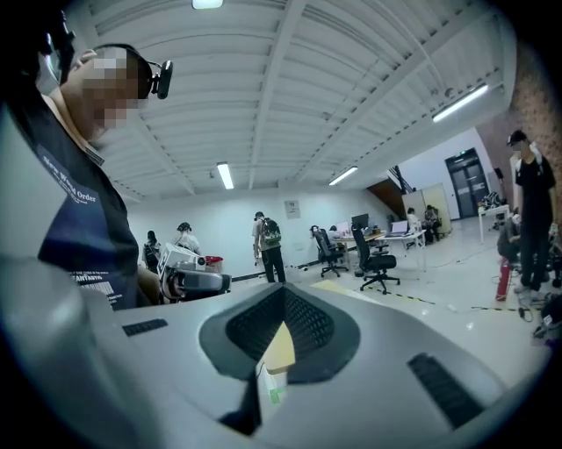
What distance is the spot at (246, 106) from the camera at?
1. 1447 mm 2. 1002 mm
1. 1447 mm
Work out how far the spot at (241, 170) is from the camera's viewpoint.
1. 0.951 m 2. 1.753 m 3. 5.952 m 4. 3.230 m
4. 3.230 m
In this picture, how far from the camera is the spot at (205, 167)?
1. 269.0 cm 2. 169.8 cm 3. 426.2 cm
1. 269.0 cm
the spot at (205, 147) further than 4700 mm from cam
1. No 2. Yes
1. No
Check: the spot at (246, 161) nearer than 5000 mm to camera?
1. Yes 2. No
1. Yes
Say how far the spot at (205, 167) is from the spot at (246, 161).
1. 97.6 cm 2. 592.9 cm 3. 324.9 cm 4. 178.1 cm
1. 97.6 cm
